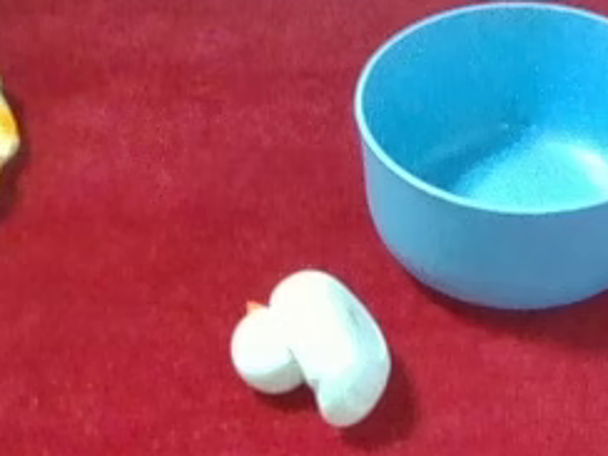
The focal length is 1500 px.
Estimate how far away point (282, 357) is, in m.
0.485
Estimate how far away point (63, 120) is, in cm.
60.2
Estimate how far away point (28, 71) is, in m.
0.623
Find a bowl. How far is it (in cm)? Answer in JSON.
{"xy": [522, 125], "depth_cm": 58.5}
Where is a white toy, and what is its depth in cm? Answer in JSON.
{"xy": [317, 337], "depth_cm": 47.6}
